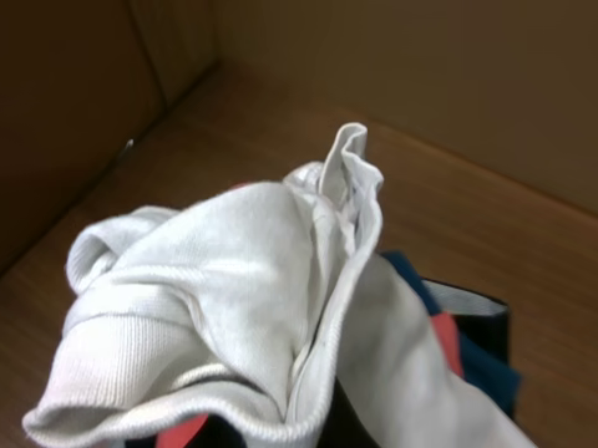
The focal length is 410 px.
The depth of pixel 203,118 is 495 mm.
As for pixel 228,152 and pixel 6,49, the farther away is pixel 228,152.
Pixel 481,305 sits 281 mm from the camera.
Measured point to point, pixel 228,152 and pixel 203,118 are 63 mm apart.
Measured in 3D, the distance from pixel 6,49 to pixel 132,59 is 130 mm.
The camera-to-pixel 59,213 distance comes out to 426 mm.
